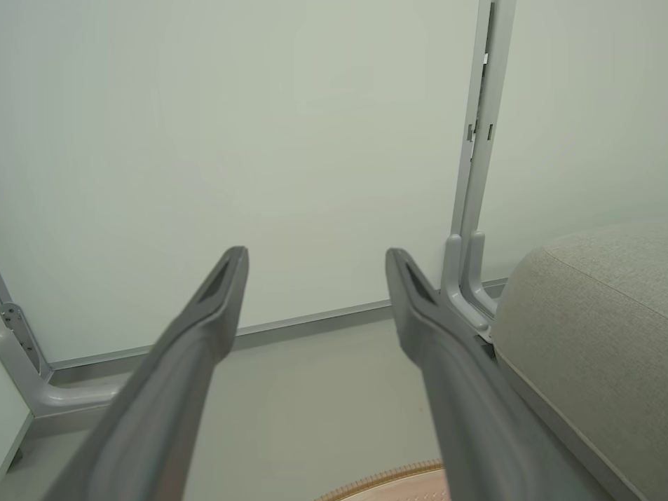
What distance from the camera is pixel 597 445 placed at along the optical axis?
48.7cm

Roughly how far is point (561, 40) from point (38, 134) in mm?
1009

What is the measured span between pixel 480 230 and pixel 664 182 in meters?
0.639

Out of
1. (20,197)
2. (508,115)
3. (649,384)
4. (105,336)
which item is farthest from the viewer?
(508,115)

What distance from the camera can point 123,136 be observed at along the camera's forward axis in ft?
1.757

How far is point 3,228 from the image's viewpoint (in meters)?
0.525

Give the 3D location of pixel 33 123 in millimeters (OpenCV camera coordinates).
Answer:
(-469, -199, 482)

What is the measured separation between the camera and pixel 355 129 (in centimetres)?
66.9

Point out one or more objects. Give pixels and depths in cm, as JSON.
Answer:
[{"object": "seat", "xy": [635, 320], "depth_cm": 44.7}]

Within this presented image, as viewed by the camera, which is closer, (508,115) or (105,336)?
(105,336)

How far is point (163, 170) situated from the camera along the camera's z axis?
22.82 inches

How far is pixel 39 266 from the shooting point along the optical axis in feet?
1.870

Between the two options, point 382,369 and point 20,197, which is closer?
point 20,197

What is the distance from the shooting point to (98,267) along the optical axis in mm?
608

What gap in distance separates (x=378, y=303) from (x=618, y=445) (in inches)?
19.73

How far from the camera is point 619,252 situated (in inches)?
20.74

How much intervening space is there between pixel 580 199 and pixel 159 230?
1.028m

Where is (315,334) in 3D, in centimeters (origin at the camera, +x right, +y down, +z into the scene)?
(-4.8, 21.2, 87.1)
